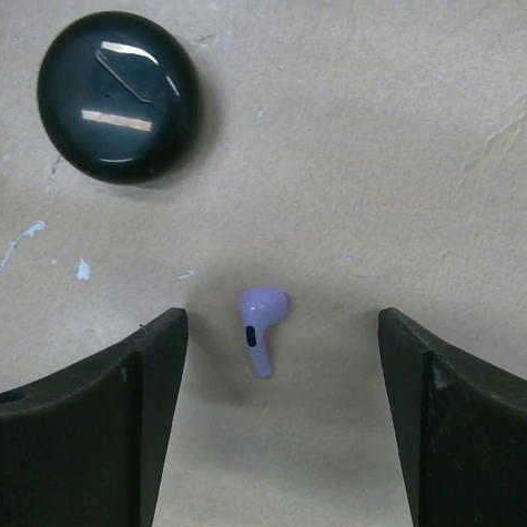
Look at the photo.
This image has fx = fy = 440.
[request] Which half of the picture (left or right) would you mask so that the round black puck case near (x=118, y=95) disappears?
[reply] left
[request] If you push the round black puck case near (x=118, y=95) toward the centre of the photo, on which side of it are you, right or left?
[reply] left
